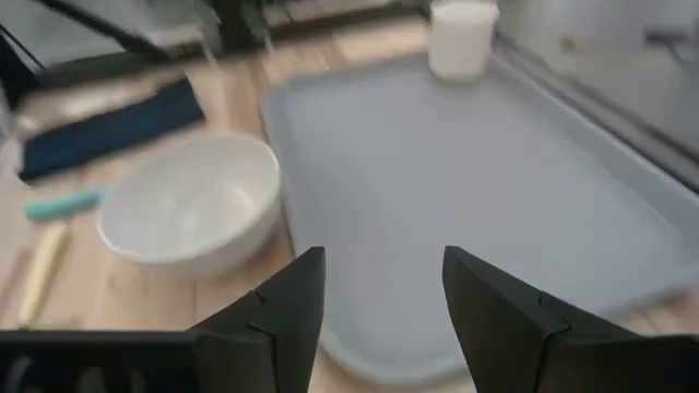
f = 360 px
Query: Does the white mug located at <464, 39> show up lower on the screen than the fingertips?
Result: No.
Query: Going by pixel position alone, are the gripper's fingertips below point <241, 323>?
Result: No.
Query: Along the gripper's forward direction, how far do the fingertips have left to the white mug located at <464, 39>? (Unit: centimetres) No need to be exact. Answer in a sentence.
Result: In the gripper's forward direction, the gap from the tips to the white mug located at <464, 39> measures 41 centimetres.
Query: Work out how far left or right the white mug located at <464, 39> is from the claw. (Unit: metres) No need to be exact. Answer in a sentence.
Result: The lateral move that lines the hand up with the white mug located at <464, 39> is 0.14 metres to the right.
